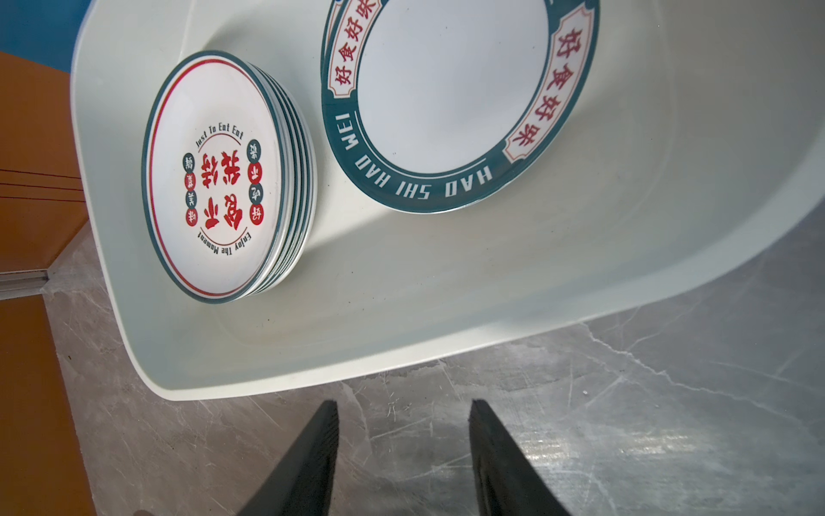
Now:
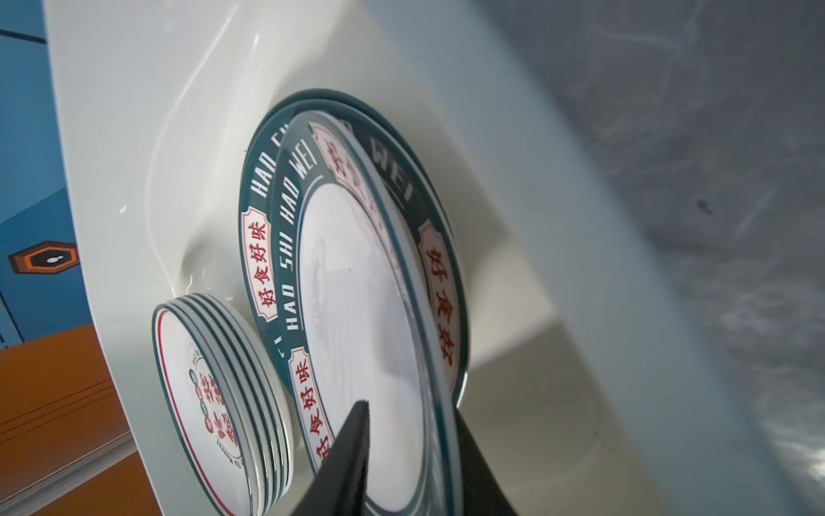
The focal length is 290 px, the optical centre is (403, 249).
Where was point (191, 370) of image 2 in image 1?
[188, 155]
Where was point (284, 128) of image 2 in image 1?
out of view
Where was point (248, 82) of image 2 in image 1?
out of view
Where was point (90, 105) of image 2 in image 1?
out of view
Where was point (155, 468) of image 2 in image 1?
[111, 247]
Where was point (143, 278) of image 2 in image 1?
[156, 41]
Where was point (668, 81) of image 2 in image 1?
out of view
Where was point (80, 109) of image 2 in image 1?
out of view
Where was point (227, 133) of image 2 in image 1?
out of view
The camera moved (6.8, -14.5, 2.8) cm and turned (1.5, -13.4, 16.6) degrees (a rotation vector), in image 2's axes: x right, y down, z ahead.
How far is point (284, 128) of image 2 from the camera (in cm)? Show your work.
Same point in image 1: out of view, so can't triangulate
Depth by eye ≈ 14.8 cm
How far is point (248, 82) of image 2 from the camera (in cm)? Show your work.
Same point in image 1: out of view, so can't triangulate
Depth by eye ≈ 17.7 cm
